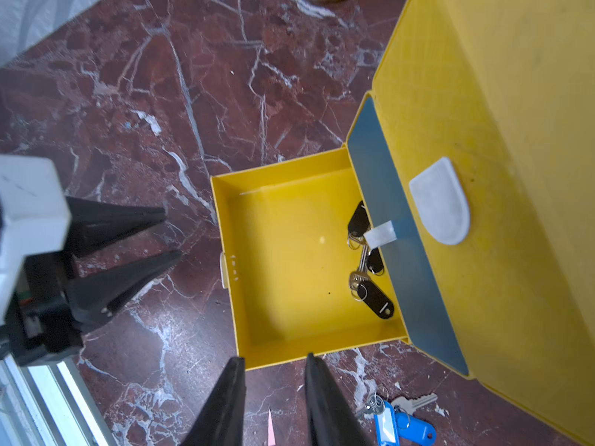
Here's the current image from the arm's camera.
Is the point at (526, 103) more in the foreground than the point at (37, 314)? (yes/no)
yes
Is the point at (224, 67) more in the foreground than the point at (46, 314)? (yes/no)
no
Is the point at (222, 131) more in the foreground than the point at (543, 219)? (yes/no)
no
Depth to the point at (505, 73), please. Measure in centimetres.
roughly 9.7 centimeters
